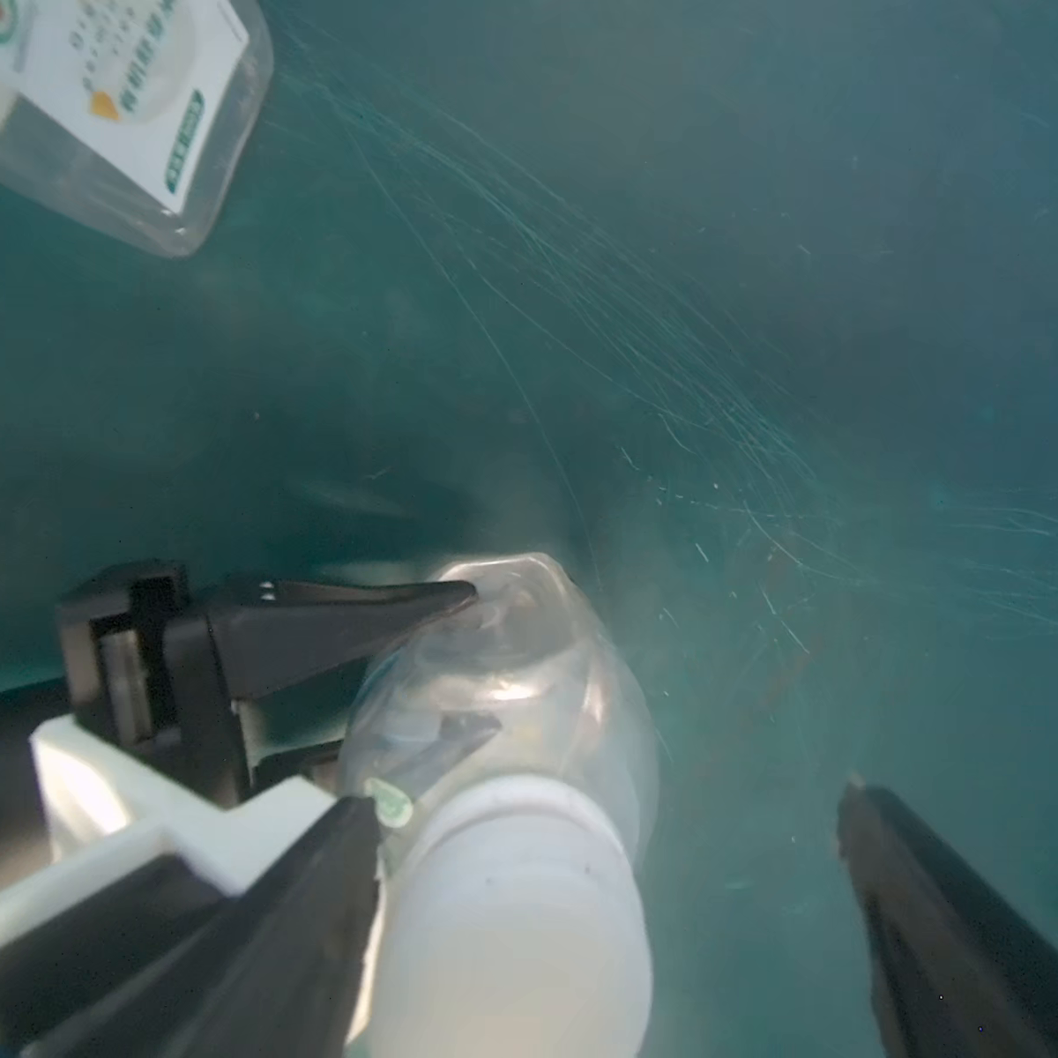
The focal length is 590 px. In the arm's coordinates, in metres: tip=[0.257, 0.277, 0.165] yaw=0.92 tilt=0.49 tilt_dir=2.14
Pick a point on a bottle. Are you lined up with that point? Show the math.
Bottle: pixel (95, 100)
Where the gripper would land: (598, 823)
Gap right in the picture ≈ -0.120 m
Gap up in the picture ≈ 0.145 m
Picture right, in the arm's axes = (cos(yaw), sin(yaw)) = (cos(0.92), sin(0.92)) = (0.606, 0.796)
Picture up, in the arm's axes = (-sin(yaw), cos(yaw)) = (-0.796, 0.606)
Move = gap right × picture right + gap up × picture up = -0.120 × (0.606, 0.796) + 0.145 × (-0.796, 0.606) = (-0.188, -0.008) m
New position = tip + move = (0.257, 0.277) + (-0.188, -0.008) = (0.069, 0.269) m
Length of the move = √((-0.188)² + (-0.008)²) = 0.188 m
Lined up (within 0.02 m)? 0.188 ≥ 0.02, so no
